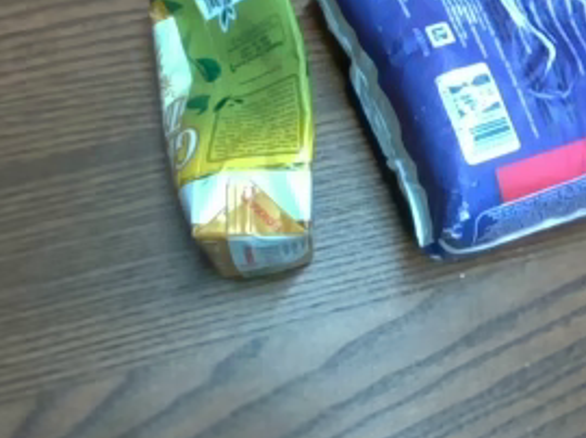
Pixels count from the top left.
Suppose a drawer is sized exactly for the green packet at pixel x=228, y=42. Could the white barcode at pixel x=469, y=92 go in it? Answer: yes
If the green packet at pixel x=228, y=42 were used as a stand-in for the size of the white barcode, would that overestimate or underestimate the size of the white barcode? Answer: overestimate
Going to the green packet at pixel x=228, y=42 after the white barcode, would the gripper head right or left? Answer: left
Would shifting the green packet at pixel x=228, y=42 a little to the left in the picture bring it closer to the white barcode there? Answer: no
